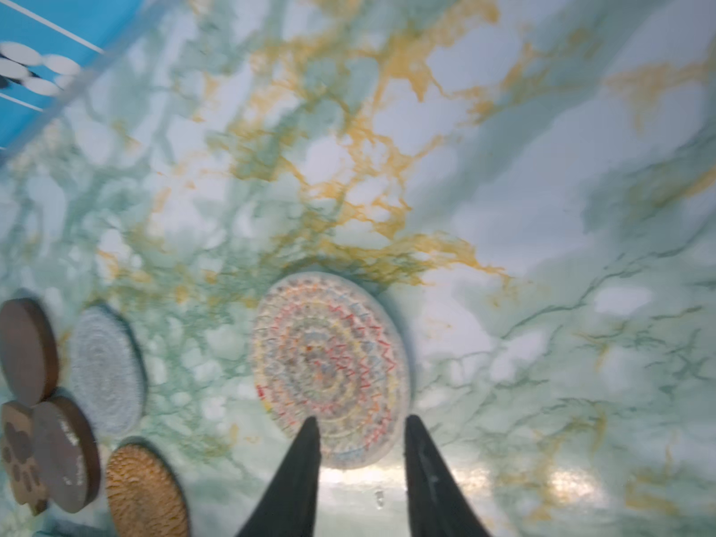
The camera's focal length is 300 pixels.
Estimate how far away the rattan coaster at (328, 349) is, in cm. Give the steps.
Physical span ≈ 10.7 cm
Opposite edges: (309, 272), (352, 467)
Span in the image = sqrt((352 - 309)^2 + (467 - 272)^2) = 200 px
Depth = focal length * physical span / span in the image = 300 * 10.7 / 200 = 16.1 cm
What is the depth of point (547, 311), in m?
0.13
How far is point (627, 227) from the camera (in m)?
0.12
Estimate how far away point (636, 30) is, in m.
0.11
